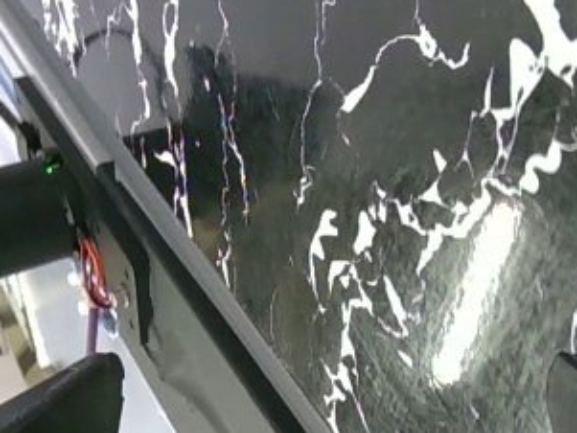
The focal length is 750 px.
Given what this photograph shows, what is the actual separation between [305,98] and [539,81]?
0.09 m

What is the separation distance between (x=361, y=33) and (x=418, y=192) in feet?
0.13

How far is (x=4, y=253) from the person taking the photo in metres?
0.43

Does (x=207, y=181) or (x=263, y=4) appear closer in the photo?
(x=263, y=4)

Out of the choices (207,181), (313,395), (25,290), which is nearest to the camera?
(313,395)

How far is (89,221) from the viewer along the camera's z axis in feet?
1.44

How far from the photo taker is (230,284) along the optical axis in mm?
303

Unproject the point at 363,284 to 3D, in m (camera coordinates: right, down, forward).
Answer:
(0.021, 0.019, 0.211)

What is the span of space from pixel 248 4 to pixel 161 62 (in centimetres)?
8.3

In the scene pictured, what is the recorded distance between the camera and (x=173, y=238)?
0.36 m

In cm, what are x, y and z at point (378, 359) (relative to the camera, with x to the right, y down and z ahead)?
(2.6, 4.2, 21.5)

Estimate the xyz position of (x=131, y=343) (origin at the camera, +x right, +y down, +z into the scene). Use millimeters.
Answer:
(-94, 77, 452)

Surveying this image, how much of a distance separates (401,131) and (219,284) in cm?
16.0

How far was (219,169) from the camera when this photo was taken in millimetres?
279

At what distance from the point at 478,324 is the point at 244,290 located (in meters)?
0.14

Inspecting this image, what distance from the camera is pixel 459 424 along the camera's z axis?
0.19 metres

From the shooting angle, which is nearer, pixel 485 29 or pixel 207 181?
pixel 485 29

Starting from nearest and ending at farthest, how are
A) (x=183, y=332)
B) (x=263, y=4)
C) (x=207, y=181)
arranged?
(x=263, y=4)
(x=207, y=181)
(x=183, y=332)

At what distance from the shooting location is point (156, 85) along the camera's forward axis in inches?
12.21

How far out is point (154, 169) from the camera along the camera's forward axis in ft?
1.13

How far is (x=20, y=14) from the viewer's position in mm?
485

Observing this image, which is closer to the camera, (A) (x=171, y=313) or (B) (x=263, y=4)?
(B) (x=263, y=4)

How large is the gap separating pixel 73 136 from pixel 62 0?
0.275 feet
